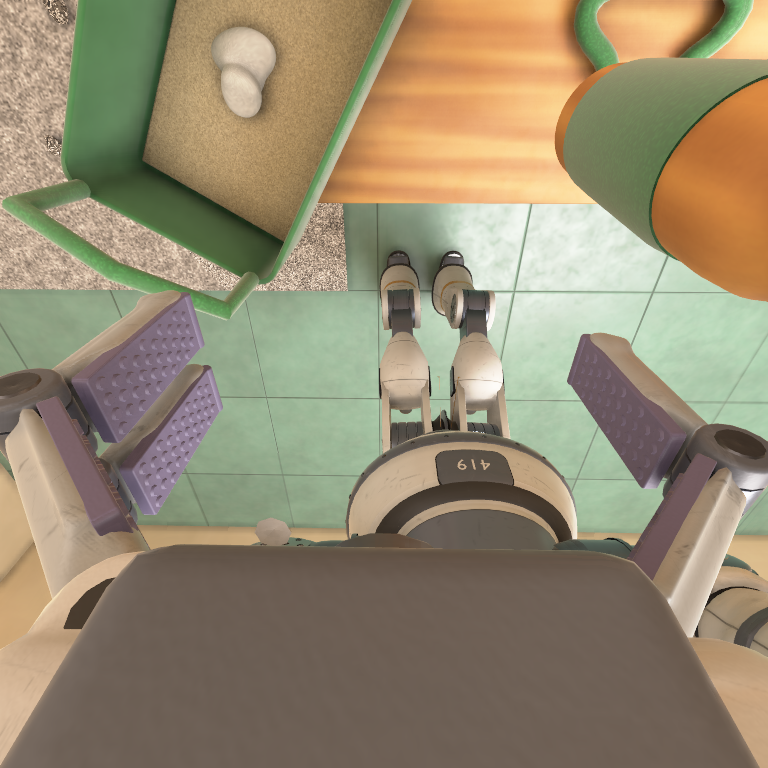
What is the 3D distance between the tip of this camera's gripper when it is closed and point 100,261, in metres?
0.278

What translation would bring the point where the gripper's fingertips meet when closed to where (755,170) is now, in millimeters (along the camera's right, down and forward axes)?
(130, -66, 9)

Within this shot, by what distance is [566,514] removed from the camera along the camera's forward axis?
0.502 metres

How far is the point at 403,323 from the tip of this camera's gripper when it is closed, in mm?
755

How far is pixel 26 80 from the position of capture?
1.008 meters

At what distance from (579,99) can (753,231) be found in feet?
0.695

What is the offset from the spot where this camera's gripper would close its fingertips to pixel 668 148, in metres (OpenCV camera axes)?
(0.127, -0.098, 0.049)

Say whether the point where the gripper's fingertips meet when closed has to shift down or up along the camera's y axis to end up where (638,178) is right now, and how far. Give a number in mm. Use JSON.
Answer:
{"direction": "up", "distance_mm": 93}

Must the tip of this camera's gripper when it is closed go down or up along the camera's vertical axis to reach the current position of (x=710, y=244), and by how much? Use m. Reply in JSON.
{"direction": "up", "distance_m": 0.047}

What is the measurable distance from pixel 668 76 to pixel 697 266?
0.113 meters

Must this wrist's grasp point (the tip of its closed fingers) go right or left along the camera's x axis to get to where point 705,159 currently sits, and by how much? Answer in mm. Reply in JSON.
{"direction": "right", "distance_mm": 128}

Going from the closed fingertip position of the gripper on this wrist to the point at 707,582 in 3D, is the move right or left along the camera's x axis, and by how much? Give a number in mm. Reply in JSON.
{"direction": "right", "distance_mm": 51}

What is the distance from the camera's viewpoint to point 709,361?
1452 millimetres

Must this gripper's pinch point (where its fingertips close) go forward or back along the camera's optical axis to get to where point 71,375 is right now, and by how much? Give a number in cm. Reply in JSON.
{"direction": "back", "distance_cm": 4.6}

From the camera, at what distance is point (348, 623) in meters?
0.019

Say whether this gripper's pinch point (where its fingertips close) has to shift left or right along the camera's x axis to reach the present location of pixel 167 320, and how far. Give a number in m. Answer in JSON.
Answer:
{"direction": "left", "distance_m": 0.061}

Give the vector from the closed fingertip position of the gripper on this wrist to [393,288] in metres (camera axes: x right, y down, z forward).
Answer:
(0.023, -0.239, 0.907)

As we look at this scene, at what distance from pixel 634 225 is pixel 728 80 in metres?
0.064

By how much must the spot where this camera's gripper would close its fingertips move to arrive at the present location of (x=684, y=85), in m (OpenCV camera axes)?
(0.141, -0.133, 0.058)

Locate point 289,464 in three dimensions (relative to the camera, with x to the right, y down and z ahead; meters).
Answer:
(-0.428, 0.365, 1.807)
